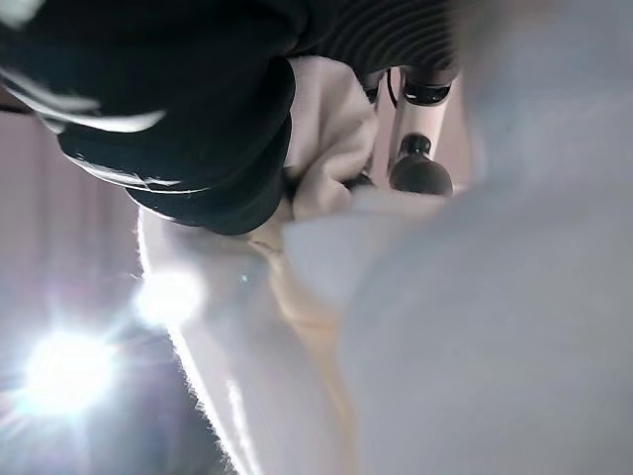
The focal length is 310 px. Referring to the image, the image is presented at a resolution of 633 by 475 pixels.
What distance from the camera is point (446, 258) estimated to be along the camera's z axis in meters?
0.07

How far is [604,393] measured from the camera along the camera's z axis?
0.05 m

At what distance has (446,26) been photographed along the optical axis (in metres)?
0.08

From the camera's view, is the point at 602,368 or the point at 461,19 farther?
the point at 461,19

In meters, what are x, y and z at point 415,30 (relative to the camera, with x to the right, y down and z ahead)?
(0.029, -0.056, 0.079)

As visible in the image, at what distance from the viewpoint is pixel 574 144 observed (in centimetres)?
6.1

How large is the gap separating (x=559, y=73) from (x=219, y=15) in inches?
2.57

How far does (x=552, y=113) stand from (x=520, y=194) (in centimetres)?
1.7

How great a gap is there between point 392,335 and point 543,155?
0.156 ft

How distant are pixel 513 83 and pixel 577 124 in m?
0.01

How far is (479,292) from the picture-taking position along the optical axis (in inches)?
2.47

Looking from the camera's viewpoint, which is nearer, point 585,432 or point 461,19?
point 585,432

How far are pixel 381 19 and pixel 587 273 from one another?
0.234 ft

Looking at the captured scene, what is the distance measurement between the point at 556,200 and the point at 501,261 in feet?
0.05

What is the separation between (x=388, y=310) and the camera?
2.76 inches

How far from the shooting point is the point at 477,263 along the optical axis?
64 mm

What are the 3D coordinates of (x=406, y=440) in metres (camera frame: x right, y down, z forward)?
(0.021, 0.037, 0.062)

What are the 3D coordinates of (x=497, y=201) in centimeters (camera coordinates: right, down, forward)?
(4.2, -1.1, 6.7)

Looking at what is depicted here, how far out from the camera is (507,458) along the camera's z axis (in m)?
0.05

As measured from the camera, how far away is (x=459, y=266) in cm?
6.6
